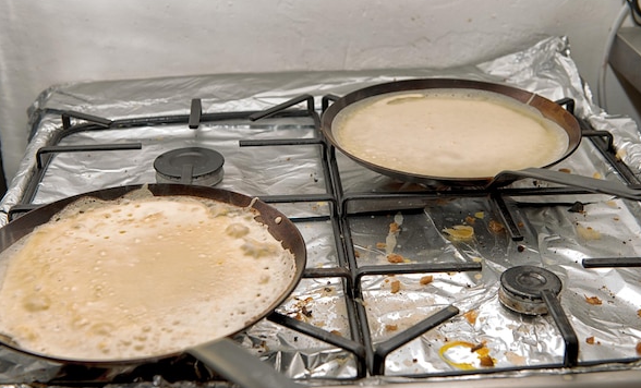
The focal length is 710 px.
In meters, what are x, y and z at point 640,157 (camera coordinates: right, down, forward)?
(0.51, -0.06, 1.13)

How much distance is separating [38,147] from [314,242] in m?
0.54

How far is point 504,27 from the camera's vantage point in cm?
144

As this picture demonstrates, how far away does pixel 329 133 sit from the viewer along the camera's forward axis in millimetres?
1085

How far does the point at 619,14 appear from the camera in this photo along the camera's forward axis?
4.69 ft

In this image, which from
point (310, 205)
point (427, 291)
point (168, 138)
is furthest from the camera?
point (168, 138)

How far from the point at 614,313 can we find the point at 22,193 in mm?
837

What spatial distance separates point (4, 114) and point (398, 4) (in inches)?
32.2

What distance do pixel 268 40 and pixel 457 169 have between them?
550mm

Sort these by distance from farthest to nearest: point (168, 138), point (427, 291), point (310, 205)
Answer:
1. point (168, 138)
2. point (310, 205)
3. point (427, 291)

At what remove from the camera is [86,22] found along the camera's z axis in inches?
53.2

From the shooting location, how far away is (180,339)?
0.70m

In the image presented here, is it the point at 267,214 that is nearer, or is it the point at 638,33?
the point at 267,214

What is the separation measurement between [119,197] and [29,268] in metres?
0.18

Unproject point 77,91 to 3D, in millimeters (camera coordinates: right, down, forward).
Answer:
(-471, -200, 1370)

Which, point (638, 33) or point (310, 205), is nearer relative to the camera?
point (310, 205)

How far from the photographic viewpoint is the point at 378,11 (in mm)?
1396

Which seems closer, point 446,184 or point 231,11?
point 446,184

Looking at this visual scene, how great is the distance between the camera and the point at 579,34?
1.45 metres

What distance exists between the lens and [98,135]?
1.25 m

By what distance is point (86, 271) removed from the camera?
81cm

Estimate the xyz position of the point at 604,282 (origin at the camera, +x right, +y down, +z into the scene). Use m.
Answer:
(0.36, 0.11, 0.89)

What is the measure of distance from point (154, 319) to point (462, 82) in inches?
30.2
